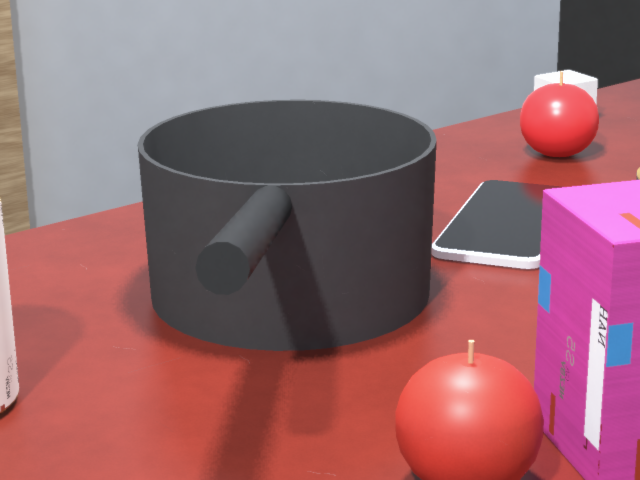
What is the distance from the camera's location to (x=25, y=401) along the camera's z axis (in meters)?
0.707

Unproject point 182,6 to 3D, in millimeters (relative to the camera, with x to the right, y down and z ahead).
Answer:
(-299, -508, 3057)

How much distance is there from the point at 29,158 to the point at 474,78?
1.040 meters

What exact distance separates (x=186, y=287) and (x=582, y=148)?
16.28 inches

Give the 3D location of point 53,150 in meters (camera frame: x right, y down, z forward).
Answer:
(-0.586, -0.197, 3.093)

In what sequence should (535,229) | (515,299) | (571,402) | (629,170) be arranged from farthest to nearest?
(629,170) > (535,229) > (515,299) > (571,402)

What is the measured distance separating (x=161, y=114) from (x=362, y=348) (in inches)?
95.30

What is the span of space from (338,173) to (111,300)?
0.167 meters

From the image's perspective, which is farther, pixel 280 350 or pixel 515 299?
pixel 515 299

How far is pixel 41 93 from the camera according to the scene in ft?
9.985

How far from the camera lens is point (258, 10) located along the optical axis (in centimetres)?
310.4

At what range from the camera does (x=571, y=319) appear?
2.047ft

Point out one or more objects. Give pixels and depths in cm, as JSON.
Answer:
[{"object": "pot", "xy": [327, 238], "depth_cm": 73.7}]

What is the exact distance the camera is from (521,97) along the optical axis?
3.339 meters

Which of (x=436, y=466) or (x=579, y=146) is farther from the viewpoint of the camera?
(x=579, y=146)

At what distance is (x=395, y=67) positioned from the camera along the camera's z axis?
10.604ft

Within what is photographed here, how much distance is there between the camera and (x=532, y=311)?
0.805 metres

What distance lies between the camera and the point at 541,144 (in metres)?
1.061
